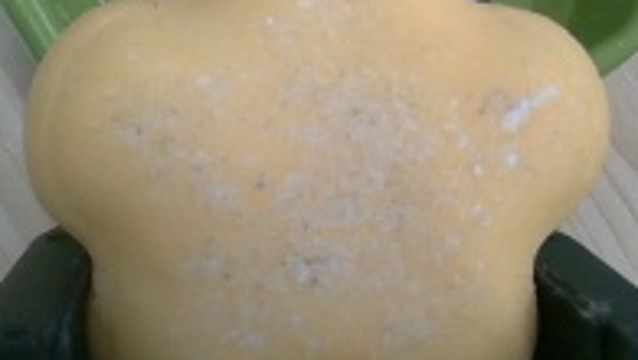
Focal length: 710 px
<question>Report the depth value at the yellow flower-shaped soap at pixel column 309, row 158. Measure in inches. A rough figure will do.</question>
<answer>roughly 3 inches</answer>
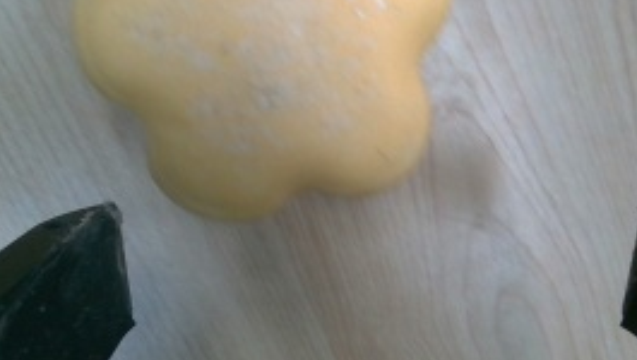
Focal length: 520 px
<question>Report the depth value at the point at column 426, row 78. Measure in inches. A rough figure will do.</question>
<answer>roughly 5 inches</answer>
